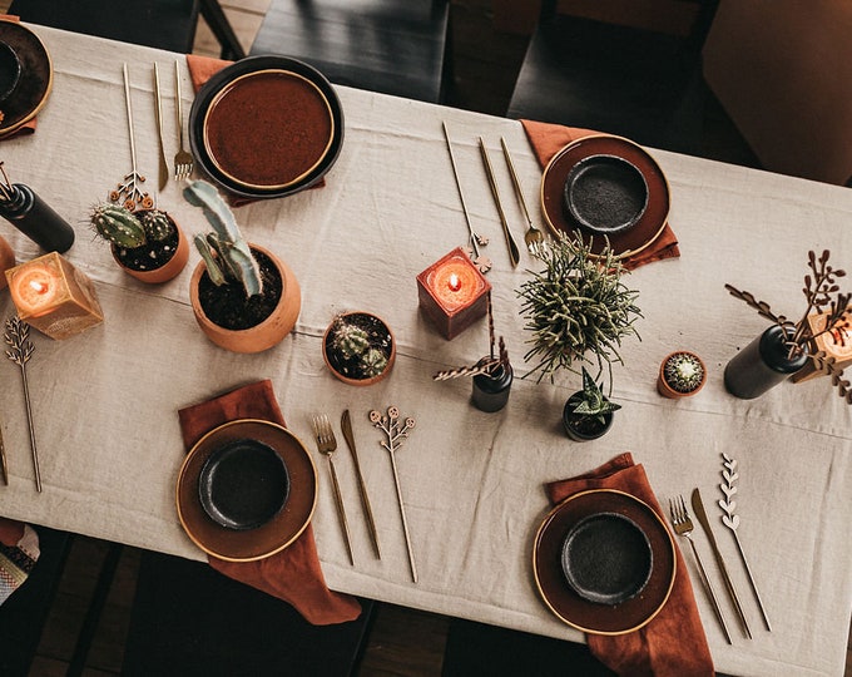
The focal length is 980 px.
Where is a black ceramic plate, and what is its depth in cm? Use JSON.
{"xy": [248, 128], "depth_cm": 151.8}
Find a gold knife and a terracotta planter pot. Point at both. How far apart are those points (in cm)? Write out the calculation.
Gold knife: at (718, 557), depth: about 137.7 cm
Terracotta planter pot: at (257, 331), depth: about 134.9 cm
Offset across the image: about 71.3 cm
Depth offset = 137.7 - 134.9 = 2.8 cm
Straight-line distance = sqrt(offset across the image^2 + depth offset^2) = sqrt(71.3^2 + 2.8^2) = 71.4 cm
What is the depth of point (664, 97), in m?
1.849
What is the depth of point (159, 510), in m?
1.401
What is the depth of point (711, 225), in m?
1.507
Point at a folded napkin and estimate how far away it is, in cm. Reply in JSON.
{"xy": [293, 558], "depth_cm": 138.3}
